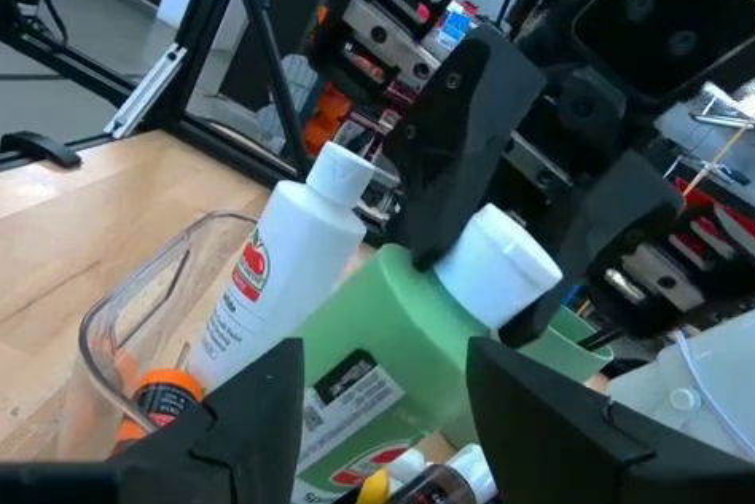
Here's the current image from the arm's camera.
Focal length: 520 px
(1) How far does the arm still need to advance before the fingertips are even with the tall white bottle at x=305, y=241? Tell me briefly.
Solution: 14.1 cm forward.
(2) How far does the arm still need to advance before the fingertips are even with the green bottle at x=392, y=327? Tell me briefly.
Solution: 1.7 cm forward.
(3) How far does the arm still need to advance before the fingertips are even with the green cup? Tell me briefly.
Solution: 20.6 cm forward.
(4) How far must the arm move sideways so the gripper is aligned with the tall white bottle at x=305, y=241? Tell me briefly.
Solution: About 2.5 cm to the left.
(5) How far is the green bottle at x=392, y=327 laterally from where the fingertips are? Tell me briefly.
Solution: 0.3 cm to the right, roughly.
